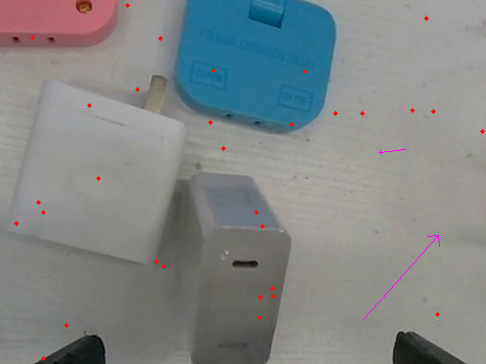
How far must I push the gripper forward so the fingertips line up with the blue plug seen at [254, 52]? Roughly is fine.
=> Around 12cm
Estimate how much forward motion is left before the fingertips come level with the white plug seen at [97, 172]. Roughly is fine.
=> Around 6cm
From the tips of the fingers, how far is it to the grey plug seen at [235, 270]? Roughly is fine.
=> Around 2cm
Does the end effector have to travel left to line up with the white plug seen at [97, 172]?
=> Yes
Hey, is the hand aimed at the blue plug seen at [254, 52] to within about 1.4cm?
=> No
